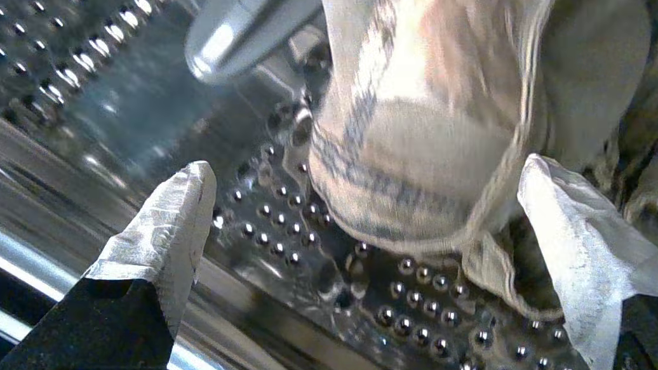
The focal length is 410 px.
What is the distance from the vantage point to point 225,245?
23.6 centimetres

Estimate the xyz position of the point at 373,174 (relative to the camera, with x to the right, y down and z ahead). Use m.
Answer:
(0.017, -0.004, 0.158)

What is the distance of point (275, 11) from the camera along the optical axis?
259mm

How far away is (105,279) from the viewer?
7.5cm

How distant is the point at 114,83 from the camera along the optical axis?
232 mm

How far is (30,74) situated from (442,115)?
0.211 metres

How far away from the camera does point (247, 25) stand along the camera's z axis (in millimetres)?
241

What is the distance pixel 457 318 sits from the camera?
21.4cm

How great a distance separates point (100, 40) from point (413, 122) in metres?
0.187

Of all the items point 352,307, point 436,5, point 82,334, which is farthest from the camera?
point 352,307

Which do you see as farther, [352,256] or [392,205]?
[352,256]

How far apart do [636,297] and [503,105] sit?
8.8cm

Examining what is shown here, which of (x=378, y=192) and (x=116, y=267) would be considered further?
(x=378, y=192)

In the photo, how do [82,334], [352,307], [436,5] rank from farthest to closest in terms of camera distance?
[352,307] → [436,5] → [82,334]

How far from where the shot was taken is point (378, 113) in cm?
15.5

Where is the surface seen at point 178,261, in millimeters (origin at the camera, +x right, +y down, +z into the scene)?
(-33, 17, 89)

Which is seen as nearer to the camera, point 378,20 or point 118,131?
point 378,20

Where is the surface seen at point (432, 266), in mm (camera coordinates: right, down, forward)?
(58, 46, 228)

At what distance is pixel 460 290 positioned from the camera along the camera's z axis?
22.0 centimetres

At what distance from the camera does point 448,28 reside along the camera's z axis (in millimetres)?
140

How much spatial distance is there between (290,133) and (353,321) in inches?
4.73

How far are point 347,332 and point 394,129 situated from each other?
0.400ft

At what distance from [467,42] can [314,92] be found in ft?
0.470
